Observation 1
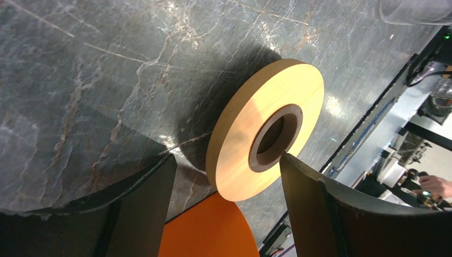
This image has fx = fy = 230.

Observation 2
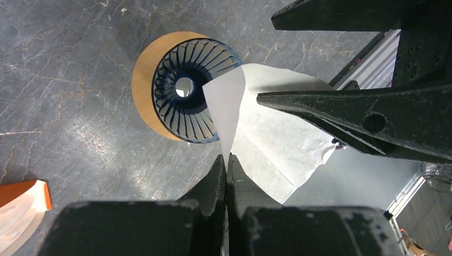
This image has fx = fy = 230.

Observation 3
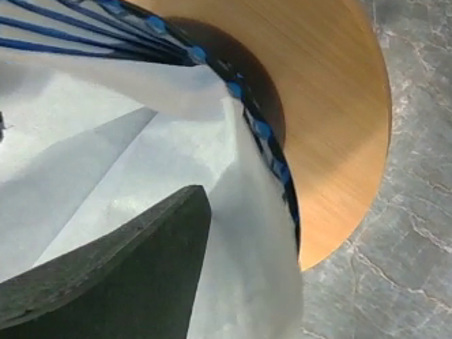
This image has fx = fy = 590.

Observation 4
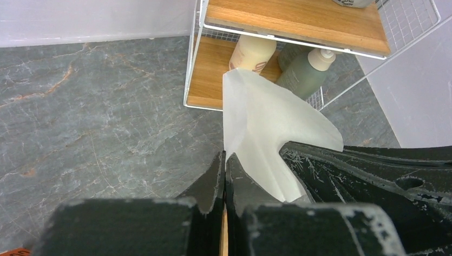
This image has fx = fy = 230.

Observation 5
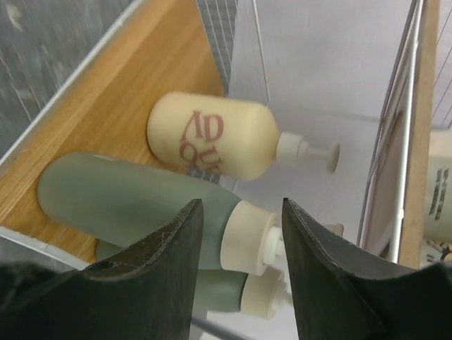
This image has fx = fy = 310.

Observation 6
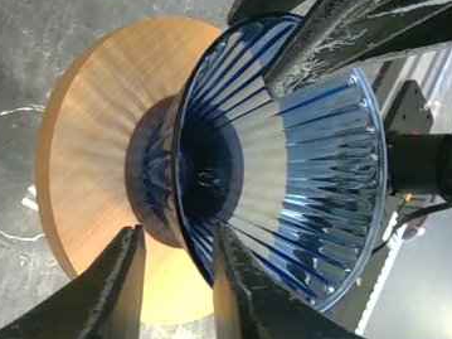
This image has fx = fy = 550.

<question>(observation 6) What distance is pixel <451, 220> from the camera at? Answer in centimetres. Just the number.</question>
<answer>71.6</answer>
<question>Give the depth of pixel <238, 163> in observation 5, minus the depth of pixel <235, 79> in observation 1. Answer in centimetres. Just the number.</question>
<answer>13.0</answer>
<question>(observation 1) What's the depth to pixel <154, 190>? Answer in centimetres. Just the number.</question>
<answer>10.5</answer>
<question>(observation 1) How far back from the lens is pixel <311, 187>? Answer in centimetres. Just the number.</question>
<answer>9.2</answer>
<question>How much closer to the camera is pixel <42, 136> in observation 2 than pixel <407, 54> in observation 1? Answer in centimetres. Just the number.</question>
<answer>9.2</answer>
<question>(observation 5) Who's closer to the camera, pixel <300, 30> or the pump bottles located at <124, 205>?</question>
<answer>pump bottles located at <124, 205></answer>
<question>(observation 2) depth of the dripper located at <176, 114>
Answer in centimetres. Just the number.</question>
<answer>23.6</answer>
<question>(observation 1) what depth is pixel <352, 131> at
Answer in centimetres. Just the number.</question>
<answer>44.8</answer>
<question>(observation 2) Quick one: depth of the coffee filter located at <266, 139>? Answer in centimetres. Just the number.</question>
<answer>15.6</answer>
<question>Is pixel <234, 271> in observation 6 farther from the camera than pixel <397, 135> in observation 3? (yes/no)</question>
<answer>No</answer>
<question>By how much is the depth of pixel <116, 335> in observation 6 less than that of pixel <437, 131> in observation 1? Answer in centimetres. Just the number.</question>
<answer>336.4</answer>
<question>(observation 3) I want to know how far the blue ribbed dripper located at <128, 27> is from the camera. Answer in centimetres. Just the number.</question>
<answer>11.7</answer>
